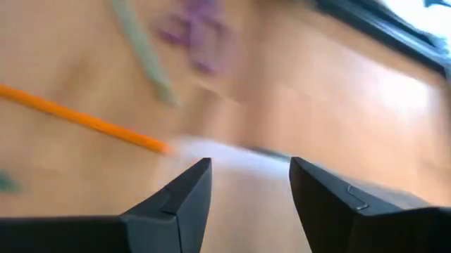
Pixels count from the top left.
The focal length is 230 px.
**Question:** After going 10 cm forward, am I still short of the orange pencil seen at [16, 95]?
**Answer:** No

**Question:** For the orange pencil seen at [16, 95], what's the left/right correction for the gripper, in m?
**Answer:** Estimate: 0.165 m to the left.

